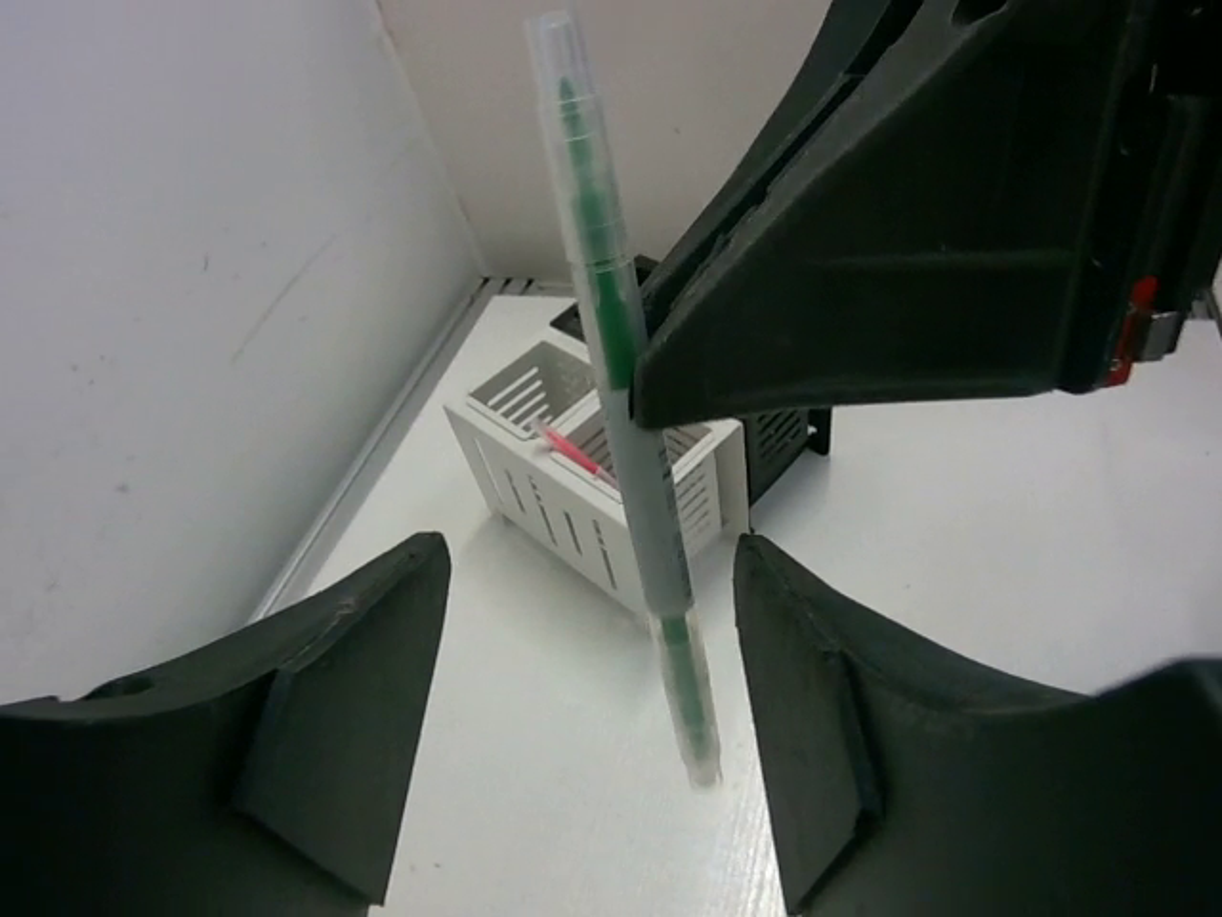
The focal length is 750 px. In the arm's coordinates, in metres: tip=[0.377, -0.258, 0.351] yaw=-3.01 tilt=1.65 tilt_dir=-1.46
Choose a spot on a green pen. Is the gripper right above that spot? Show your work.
Green pen: pixel (575, 134)
Going straight down, the gripper lands: below the image
Error right in the image: about 0.015 m
Error up in the image: about 0.013 m
Image right, in the arm's axes = (cos(yaw), sin(yaw)) = (cos(-3.01), sin(-3.01)) = (-0.991, -0.131)
Image up, in the arm's axes = (-sin(yaw), cos(yaw)) = (0.131, -0.991)
Move = error right * image right + error up * image up = 0.015 * (-0.991, -0.131) + 0.013 * (0.131, -0.991) = (-0.013, -0.015) m
Goal = tip + move = (0.377, -0.258) + (-0.013, -0.015) = (0.364, -0.273) m
Distance to move = sqrt((-0.013)^2 + (-0.015)^2) = 0.01985 m
Lined up (within 0.02 m)? 0.01985 < 0.02, so yes
